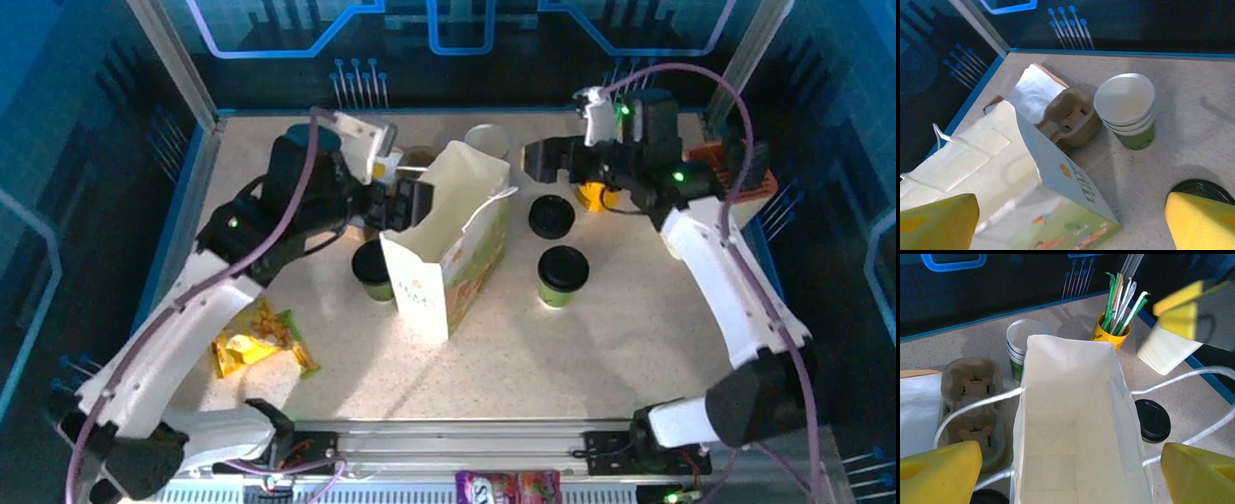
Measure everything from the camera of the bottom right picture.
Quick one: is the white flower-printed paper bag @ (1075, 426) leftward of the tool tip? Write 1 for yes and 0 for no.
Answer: 0
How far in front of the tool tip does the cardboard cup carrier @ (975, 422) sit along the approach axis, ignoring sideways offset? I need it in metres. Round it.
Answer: Looks like 0.22 metres.
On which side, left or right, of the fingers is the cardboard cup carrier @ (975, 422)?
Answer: My answer: left.
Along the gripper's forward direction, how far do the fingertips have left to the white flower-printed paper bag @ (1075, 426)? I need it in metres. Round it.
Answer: 0.29 metres or so.
